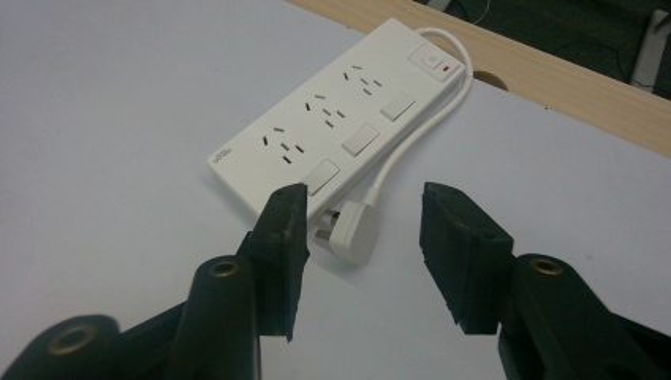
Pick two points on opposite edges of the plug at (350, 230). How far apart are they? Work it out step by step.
Physical span ~ 3.8 cm
Opposite edges: (338, 255), (364, 203)
Span in pixels = sqrt((364 - 338)**2 + (255 - 203)**2) = 58 px
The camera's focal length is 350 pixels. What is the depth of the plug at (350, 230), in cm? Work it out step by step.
Depth = focal length * physical span / span in pixels = 350 * 3.8 / 58 = 22.9 cm
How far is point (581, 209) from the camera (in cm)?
26.5
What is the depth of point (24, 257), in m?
0.240
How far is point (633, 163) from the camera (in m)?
0.282
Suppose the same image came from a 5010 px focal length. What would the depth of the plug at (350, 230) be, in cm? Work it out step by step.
Depth = focal length * physical span / span in pixels = 5010 * 3.8 / 58 = 328.2 cm
